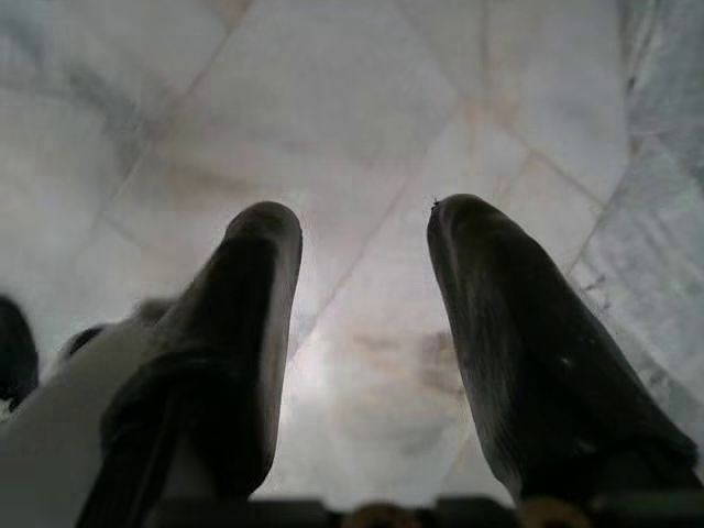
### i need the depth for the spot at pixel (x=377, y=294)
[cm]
69.0

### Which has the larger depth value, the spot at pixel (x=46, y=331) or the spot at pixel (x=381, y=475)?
spot at pixel (x=381, y=475)

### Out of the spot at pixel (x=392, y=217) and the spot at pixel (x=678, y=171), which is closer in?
spot at pixel (x=392, y=217)

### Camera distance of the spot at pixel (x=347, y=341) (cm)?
68.4

